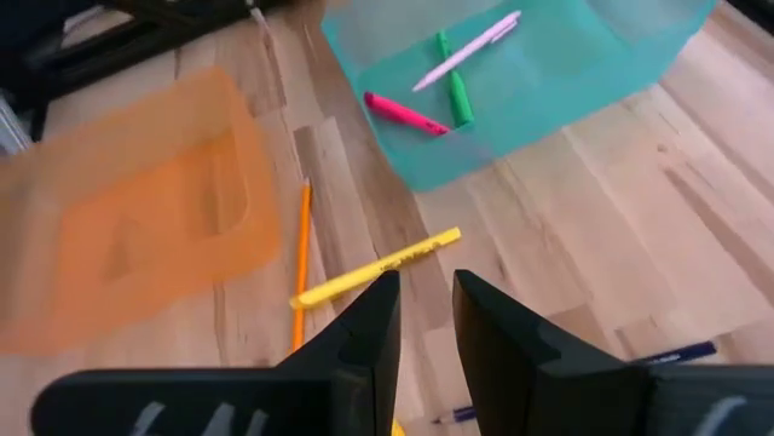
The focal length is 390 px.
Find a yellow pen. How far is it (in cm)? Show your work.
Pixel: (360, 273)
Edge pixels: (292, 306), (459, 232)
Size in pixels = √((459 - 292)² + (306 - 232)²) = 183 px
Actual size ≈ 13.8 cm
Depth = focal length · actual size / size in pixels = 390 · 13.8 / 183 = 29.4 cm
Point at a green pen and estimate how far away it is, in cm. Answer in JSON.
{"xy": [461, 103], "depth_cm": 34.9}
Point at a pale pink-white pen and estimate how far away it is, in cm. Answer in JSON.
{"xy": [503, 26], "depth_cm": 38.9}
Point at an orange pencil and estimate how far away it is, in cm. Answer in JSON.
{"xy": [307, 187], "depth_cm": 35.3}
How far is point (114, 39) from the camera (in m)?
0.520
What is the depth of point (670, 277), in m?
0.257
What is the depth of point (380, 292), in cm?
8.8
